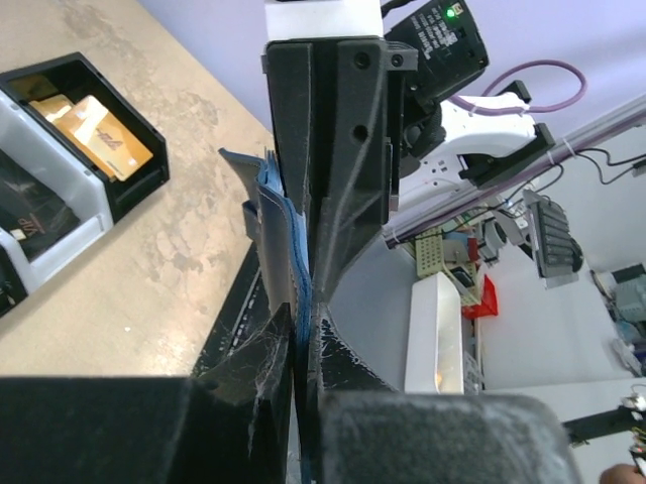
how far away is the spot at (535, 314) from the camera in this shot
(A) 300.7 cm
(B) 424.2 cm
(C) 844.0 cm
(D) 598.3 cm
(A)
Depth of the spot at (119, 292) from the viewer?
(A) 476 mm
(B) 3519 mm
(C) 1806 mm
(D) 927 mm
(A)
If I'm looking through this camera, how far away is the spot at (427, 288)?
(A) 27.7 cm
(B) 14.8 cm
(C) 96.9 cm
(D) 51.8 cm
(C)
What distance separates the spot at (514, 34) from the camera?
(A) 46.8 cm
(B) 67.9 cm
(B)
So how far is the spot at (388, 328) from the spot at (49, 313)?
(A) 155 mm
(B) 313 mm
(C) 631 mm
(C)
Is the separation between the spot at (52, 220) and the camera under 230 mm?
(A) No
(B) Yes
(A)
